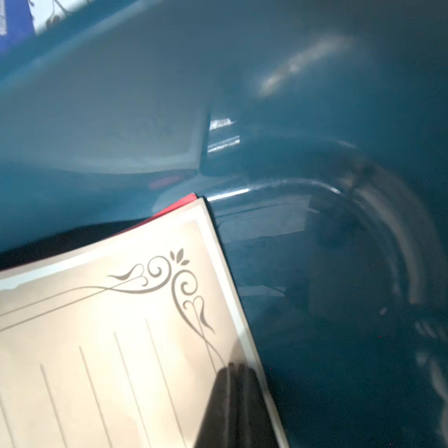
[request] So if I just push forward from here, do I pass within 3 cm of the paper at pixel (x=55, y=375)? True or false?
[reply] false
